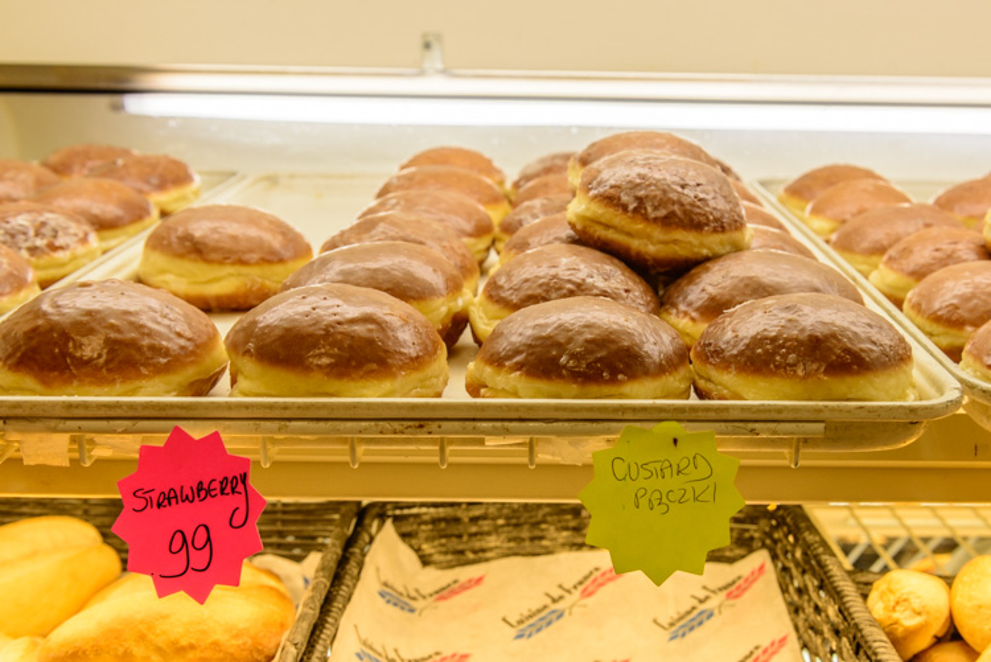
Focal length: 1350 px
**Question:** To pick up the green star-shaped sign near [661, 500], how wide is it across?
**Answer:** 61 mm.

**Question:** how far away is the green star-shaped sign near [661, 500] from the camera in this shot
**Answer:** 552 mm.

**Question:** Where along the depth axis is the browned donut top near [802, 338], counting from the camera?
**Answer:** 592 mm.

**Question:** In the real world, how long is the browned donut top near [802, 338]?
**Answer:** 93 mm.

